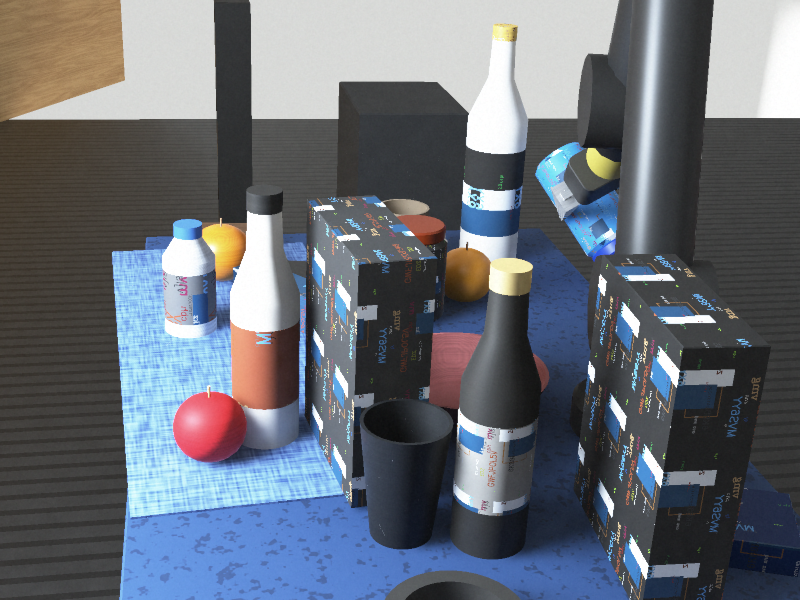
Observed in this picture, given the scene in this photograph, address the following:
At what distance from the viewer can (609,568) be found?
837 millimetres

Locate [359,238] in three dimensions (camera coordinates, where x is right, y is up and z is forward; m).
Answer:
(-0.032, 0.048, 0.859)

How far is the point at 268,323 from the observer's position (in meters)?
0.925

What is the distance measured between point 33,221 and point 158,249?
2.796 meters

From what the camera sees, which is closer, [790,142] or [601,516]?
[601,516]

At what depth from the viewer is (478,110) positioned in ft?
4.465

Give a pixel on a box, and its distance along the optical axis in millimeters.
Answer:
[362, 324], 830 millimeters

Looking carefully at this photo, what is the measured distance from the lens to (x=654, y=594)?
775 mm

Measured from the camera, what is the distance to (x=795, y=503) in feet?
8.172

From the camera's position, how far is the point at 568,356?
1.180 metres

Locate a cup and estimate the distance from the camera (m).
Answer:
(404, 469), 0.810 m

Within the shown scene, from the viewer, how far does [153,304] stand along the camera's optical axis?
125.5 centimetres

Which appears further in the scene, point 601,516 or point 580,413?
point 580,413

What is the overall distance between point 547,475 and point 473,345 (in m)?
0.206

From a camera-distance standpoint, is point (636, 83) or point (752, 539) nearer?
point (752, 539)

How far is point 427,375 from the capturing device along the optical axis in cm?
86.6

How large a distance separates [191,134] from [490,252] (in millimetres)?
4056

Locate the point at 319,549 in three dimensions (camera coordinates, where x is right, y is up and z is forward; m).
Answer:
(-0.062, -0.192, 0.844)

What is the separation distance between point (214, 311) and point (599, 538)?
0.512m
